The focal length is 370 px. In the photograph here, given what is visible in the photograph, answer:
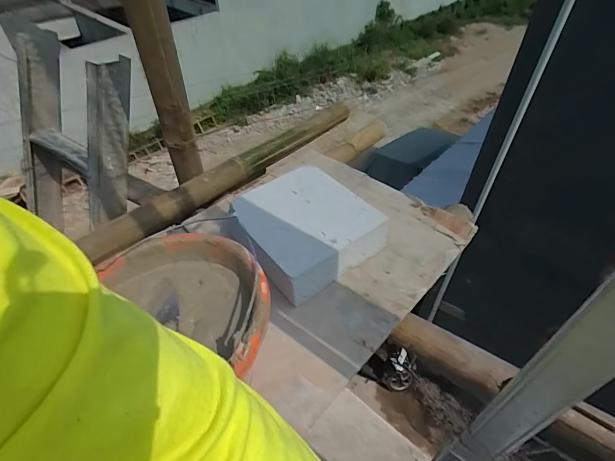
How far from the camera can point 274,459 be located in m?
0.19

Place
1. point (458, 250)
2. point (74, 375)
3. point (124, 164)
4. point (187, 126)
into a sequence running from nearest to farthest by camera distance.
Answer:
point (74, 375) → point (458, 250) → point (187, 126) → point (124, 164)

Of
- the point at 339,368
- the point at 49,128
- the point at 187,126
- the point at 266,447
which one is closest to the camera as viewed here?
the point at 266,447

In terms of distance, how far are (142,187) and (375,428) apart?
2071 millimetres

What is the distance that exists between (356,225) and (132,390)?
46.3cm

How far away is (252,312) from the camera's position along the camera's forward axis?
14.82 inches

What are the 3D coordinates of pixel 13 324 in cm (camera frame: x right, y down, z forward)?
(-9.8, 3.1, 12.2)

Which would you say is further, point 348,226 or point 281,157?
point 281,157

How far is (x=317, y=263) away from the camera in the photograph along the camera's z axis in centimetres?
53.7

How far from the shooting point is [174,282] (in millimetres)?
465

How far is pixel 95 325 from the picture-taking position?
0.479 feet

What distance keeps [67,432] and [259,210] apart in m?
0.51

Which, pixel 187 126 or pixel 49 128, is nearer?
pixel 187 126

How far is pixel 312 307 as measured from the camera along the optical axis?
0.56 m

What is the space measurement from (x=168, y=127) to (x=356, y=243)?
0.48 metres

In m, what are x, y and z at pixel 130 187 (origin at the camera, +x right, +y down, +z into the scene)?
(-0.460, -0.112, 0.956)

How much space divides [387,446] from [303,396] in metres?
2.20

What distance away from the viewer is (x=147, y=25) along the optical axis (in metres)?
0.71

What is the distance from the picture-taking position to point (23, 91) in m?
1.02

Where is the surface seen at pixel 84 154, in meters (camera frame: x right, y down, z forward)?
(-0.574, -0.194, 0.942)

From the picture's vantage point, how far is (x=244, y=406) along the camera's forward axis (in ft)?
0.62

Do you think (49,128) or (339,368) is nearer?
(339,368)
